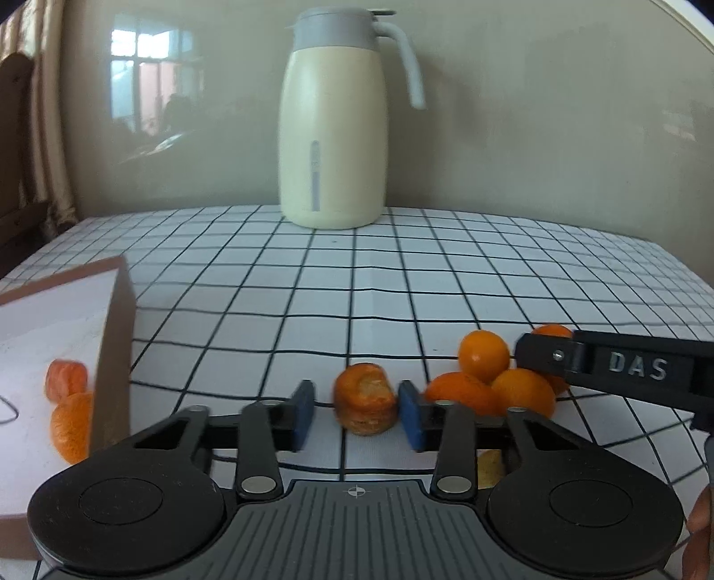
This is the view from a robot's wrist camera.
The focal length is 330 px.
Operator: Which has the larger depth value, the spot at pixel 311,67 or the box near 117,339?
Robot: The spot at pixel 311,67.
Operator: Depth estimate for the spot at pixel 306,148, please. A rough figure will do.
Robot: 327 mm.
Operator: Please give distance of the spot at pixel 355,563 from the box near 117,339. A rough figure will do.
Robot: 190 mm.
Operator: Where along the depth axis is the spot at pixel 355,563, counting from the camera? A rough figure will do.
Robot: 41 mm.
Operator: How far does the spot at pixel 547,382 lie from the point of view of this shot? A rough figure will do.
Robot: 149 mm.
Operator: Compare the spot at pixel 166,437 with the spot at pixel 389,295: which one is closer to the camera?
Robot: The spot at pixel 166,437.
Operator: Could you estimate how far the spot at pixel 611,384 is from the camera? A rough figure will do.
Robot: 83 mm.
